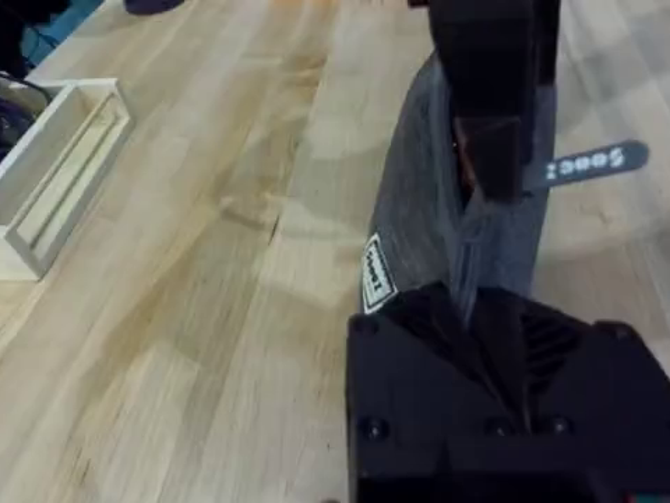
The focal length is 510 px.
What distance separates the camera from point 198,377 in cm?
27.0

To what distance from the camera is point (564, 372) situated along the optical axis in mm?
140

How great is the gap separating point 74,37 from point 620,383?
0.656 m

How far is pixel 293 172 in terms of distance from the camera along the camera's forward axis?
14.99 inches

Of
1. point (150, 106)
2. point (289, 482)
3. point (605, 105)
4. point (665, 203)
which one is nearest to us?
point (289, 482)

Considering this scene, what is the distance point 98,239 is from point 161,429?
6.22 inches

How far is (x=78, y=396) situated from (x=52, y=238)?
12.5cm

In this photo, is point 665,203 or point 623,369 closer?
point 623,369

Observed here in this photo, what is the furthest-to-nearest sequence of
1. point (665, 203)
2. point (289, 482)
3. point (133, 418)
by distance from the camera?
point (665, 203), point (133, 418), point (289, 482)

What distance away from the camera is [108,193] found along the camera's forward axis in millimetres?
385

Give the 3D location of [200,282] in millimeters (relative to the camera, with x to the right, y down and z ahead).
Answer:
(-83, 19, 315)

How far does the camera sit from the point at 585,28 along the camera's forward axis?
1.602 ft

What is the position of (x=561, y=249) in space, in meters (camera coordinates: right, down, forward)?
(0.137, -0.001, 0.306)

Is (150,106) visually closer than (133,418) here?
No

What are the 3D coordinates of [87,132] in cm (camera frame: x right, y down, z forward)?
(-20.3, -9.8, 41.8)

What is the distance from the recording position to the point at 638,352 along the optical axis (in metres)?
0.144

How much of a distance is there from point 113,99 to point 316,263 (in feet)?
0.806

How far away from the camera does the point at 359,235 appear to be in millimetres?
330

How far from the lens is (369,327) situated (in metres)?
0.161

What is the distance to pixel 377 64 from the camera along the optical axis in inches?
18.86

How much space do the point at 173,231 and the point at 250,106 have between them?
0.156 meters

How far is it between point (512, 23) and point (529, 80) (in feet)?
0.059

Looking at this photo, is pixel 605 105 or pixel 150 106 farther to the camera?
pixel 150 106
